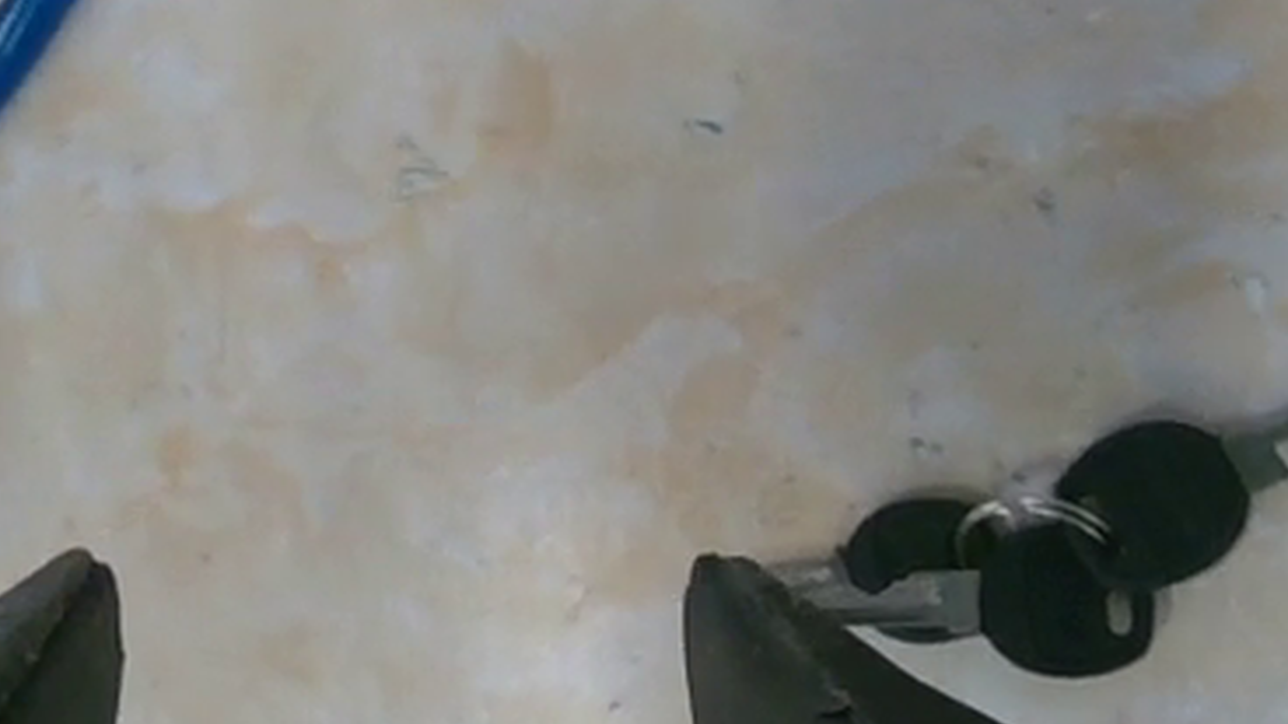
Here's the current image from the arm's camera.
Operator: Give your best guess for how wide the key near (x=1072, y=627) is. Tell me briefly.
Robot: Looks like 24 mm.
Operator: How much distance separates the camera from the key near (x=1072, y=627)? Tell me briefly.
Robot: Estimated at 216 mm.
